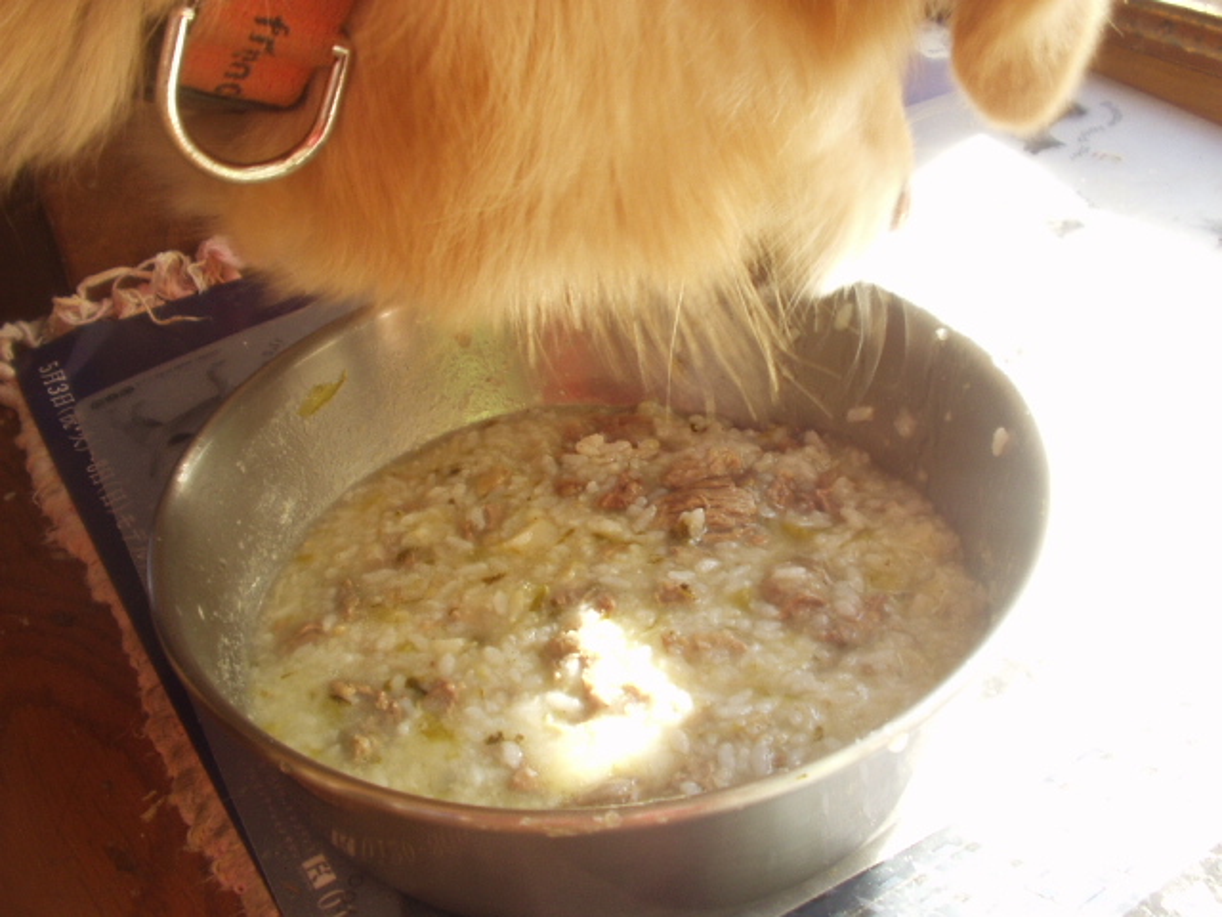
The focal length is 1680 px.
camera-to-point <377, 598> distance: 36.3 centimeters
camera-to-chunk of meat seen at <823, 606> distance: 34.8 centimeters
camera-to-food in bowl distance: 35.2 centimeters
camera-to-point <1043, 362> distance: 41.1 centimeters
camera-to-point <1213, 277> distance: 42.7 centimeters
